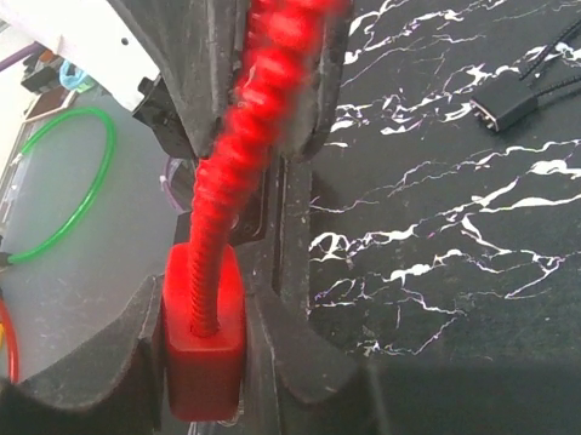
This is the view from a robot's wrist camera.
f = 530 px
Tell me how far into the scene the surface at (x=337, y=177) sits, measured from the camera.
18.8 inches

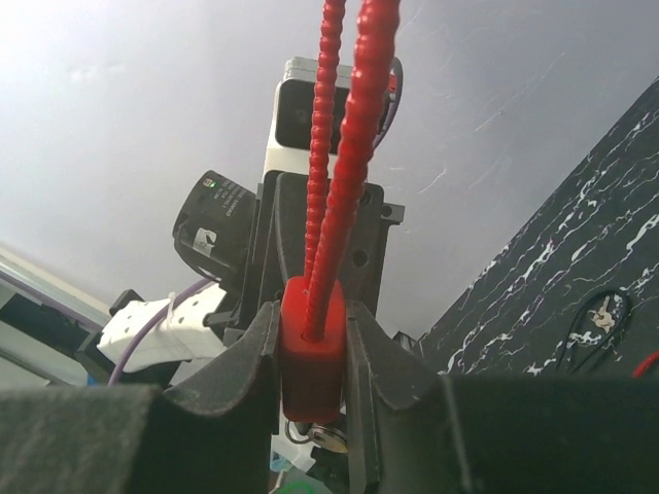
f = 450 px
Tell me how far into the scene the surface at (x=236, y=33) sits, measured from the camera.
26.0 inches

